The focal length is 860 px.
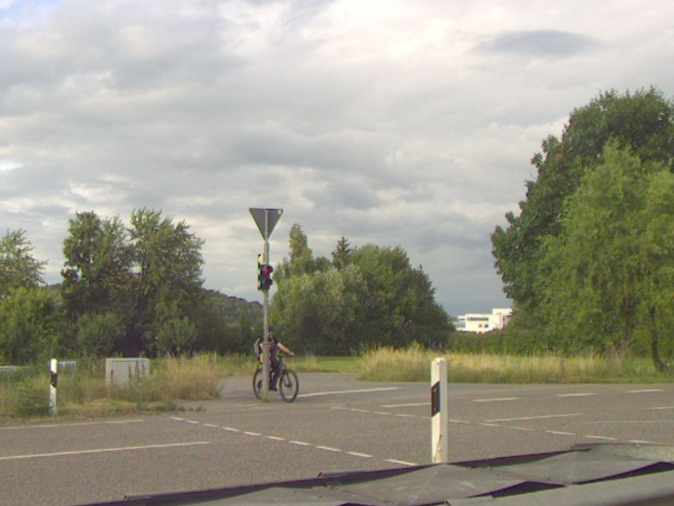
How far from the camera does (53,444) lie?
34.1 ft

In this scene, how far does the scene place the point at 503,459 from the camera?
9.60m

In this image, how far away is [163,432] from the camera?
1181cm

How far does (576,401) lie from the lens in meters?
18.1

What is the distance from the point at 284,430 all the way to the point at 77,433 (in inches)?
117

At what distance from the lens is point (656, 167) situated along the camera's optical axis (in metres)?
36.5

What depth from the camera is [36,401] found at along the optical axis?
1470 centimetres

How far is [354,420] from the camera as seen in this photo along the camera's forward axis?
14047 millimetres

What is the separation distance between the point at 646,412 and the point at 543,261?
2946 centimetres

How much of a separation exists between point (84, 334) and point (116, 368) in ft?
62.5

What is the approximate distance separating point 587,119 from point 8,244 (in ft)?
158

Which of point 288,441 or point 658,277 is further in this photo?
point 658,277

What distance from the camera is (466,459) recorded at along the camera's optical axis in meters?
9.53

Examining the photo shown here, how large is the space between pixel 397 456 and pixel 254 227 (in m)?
11.4

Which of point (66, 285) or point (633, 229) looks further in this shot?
point (66, 285)

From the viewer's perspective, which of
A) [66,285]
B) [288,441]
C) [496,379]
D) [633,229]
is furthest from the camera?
[66,285]

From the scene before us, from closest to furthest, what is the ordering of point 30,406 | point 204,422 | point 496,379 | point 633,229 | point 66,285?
point 204,422 < point 30,406 < point 496,379 < point 633,229 < point 66,285

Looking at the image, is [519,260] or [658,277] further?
[519,260]

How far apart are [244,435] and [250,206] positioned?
371 inches

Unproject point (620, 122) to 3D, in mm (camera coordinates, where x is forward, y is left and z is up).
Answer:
(42110, -12144, 5432)

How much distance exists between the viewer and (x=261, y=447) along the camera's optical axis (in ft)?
34.9

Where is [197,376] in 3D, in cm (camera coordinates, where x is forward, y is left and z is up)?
(2076, 340, -288)

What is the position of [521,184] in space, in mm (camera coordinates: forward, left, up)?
(43914, -8393, 3079)
